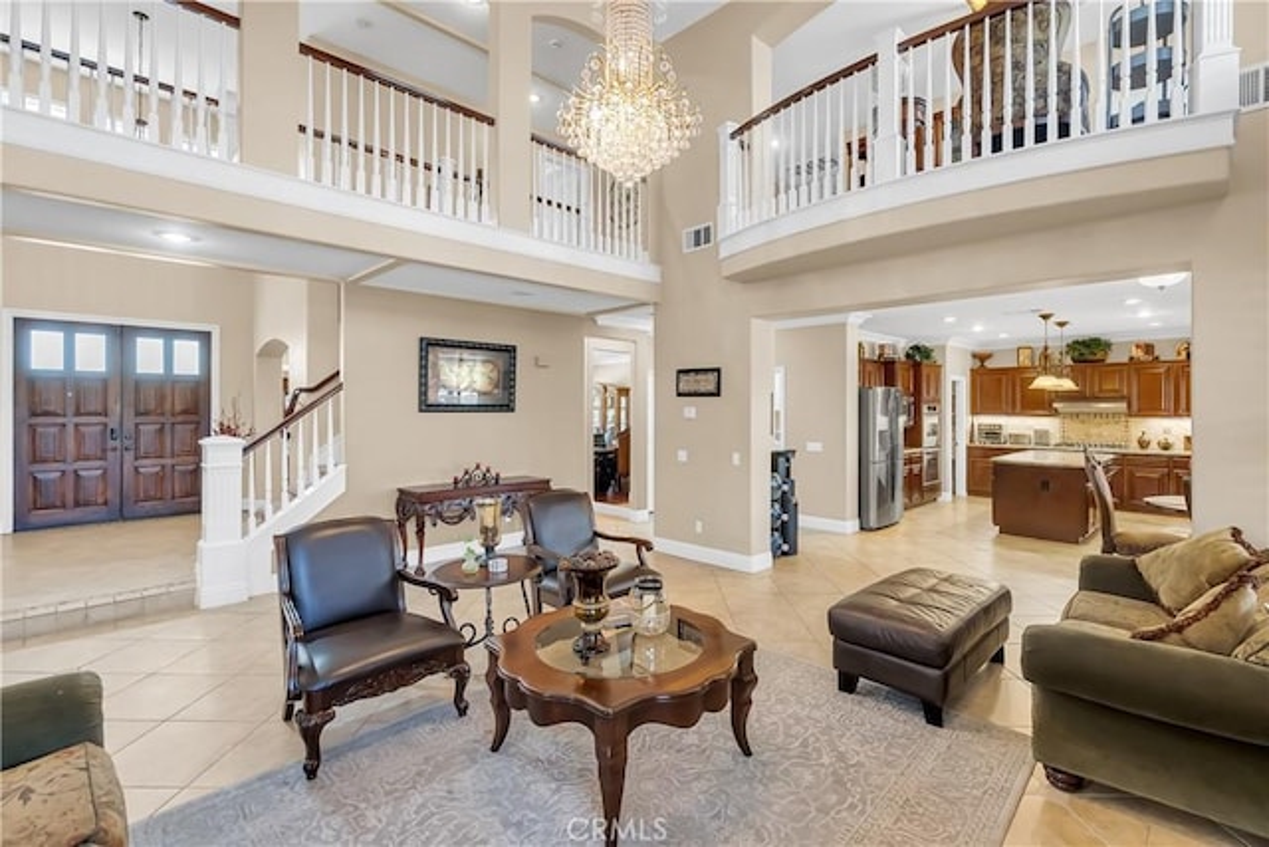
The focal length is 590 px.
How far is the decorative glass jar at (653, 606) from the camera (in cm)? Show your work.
Endpoints: (649, 575), (652, 636)
Physical span ~ 26.8 cm
Span in the image = sqrt((652 - 649)**2 + (636 - 575)**2) = 61 px
Distance = focal length * physical span / span in the image = 590 * 26.8 / 61 = 259.2 cm
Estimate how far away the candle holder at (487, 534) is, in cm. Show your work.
Endpoints: (485, 496), (488, 563)
Physical span ~ 38.5 cm
Span in the image = sqrt((488 - 485)**2 + (563 - 496)**2) = 67 px
Distance = focal length * physical span / span in the image = 590 * 38.5 / 67 = 339.0 cm
